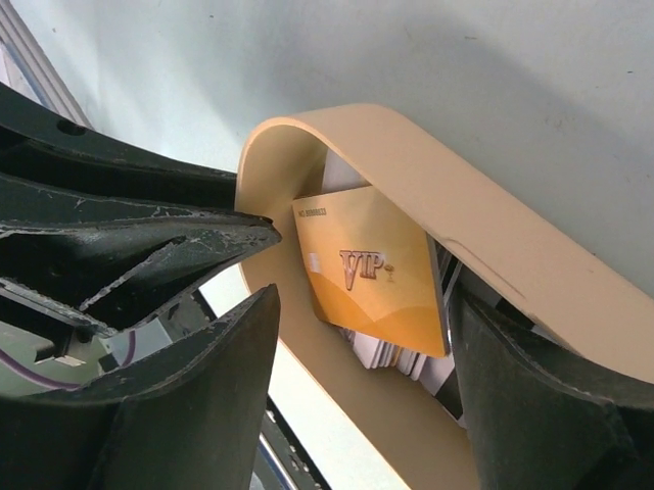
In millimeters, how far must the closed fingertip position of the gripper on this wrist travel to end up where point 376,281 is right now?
6

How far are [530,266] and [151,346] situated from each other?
53.8 cm

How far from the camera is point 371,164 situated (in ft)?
0.386

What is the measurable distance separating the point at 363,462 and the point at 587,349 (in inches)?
8.61

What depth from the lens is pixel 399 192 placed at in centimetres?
11.1

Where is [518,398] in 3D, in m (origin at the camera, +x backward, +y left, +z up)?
(-0.081, -0.037, -0.030)

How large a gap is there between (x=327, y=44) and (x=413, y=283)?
0.319 feet

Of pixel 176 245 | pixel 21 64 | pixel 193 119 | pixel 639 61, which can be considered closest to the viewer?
pixel 639 61

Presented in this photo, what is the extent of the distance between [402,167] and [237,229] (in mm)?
74

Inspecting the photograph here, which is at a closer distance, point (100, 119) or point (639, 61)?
point (639, 61)

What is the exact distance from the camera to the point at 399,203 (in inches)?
4.29

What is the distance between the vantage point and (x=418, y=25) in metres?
0.135

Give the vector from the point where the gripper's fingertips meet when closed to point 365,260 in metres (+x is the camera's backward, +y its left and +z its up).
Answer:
(-0.002, -0.001, 0.012)

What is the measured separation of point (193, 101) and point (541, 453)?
0.252m

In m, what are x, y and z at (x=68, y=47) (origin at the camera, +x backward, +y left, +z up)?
(-0.390, 0.216, 0.167)

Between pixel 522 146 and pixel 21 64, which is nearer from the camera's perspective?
pixel 522 146

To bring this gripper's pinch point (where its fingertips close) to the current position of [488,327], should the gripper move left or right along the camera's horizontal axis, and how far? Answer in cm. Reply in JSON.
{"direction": "right", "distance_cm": 2.7}

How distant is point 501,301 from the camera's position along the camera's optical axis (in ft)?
0.423

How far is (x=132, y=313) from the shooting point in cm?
18.9

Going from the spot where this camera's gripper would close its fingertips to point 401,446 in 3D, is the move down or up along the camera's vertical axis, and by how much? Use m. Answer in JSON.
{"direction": "down", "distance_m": 0.058}

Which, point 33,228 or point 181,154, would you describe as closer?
point 33,228

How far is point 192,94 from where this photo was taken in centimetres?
26.0

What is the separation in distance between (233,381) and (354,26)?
12.4 cm

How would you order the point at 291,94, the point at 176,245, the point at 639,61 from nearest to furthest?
the point at 639,61 → the point at 176,245 → the point at 291,94

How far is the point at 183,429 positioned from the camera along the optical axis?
74mm

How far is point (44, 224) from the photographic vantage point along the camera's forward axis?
0.144m

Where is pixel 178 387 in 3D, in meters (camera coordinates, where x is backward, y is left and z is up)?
(-0.073, 0.024, -0.023)
